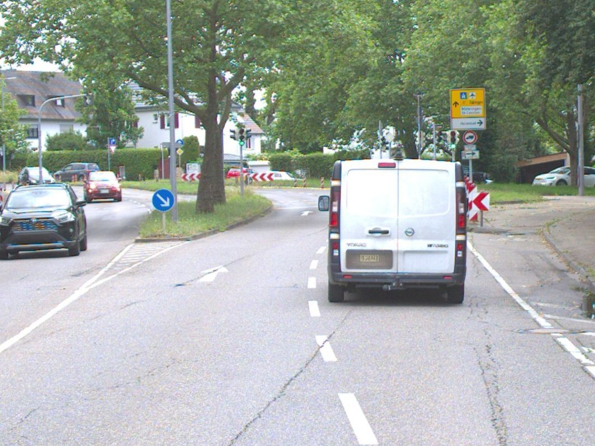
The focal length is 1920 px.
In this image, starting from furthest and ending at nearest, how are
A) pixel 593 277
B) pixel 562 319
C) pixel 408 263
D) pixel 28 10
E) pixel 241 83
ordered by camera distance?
1. pixel 241 83
2. pixel 28 10
3. pixel 593 277
4. pixel 408 263
5. pixel 562 319

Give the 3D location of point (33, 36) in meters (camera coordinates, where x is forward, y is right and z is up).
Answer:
(60.84, -8.32, 5.86)

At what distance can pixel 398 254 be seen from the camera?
24.6 meters

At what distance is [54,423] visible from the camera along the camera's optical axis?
12821 millimetres

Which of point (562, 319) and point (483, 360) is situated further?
point (562, 319)

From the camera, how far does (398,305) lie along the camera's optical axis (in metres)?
25.3

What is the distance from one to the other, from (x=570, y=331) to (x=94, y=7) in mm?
41430

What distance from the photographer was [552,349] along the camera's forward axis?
18.9 metres

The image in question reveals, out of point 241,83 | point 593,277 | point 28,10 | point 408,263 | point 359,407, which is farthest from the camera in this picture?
point 241,83

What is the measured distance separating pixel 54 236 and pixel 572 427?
31745 mm

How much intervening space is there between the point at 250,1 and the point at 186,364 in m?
49.1

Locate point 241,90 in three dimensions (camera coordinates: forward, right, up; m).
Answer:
(64.48, -1.87, 4.43)

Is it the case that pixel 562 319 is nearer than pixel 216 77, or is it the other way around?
pixel 562 319

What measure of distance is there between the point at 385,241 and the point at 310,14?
120 ft

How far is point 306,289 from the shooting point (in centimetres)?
2853

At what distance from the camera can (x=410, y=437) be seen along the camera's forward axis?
1216cm

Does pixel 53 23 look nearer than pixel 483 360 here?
No

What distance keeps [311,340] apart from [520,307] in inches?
230

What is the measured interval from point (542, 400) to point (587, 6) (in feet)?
67.1

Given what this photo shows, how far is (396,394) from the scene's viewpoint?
14.8 m

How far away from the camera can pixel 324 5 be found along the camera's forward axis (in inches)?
2390

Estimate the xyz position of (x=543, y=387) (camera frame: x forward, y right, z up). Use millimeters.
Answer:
(15533, 2001, -1332)

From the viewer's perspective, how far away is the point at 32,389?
1519 centimetres
